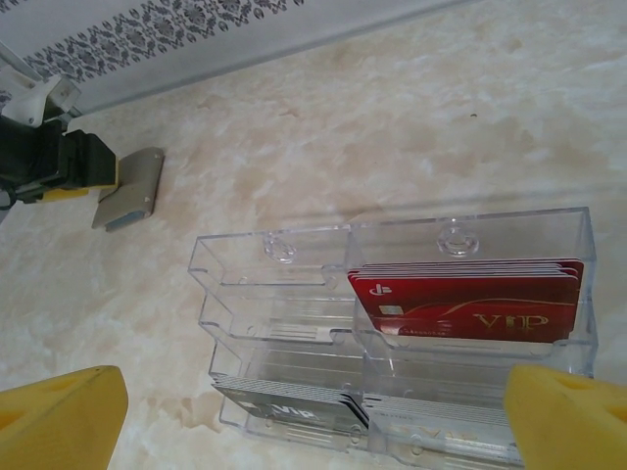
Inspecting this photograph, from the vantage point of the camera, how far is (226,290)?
1.101 ft

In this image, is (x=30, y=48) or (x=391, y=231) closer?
(x=391, y=231)

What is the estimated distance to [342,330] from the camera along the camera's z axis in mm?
267

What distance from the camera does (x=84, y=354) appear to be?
1.215 ft

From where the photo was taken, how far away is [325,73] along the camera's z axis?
44.0 cm

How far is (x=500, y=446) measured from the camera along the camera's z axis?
179 millimetres

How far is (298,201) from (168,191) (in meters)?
0.18

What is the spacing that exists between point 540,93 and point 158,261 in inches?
14.89

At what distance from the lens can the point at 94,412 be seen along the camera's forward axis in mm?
82

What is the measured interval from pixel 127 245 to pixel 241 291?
0.18m

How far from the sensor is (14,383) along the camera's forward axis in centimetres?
39.3

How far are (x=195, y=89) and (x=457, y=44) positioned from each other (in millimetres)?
366

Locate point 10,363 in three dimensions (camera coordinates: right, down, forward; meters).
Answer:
(-0.328, 0.135, 0.412)

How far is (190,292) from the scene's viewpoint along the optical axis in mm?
353

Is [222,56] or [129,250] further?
[222,56]

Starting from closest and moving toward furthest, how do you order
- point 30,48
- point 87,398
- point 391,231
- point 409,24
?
point 87,398 < point 391,231 < point 409,24 < point 30,48

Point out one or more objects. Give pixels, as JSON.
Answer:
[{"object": "clear tray", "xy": [577, 225]}]

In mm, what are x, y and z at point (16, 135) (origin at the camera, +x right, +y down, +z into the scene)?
(-266, -93, 341)
